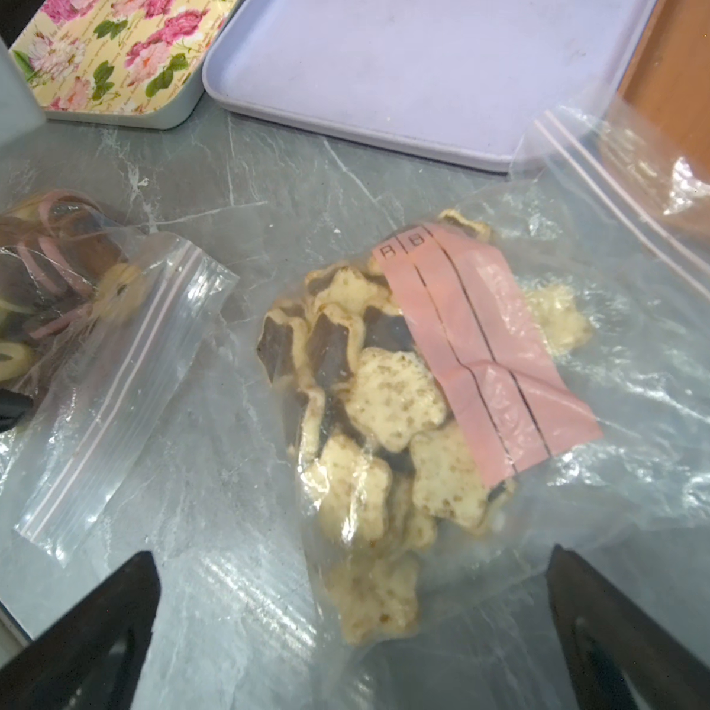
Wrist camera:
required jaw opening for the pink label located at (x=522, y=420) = 3.7 centimeters.
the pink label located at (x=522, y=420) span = 8.3 centimeters.
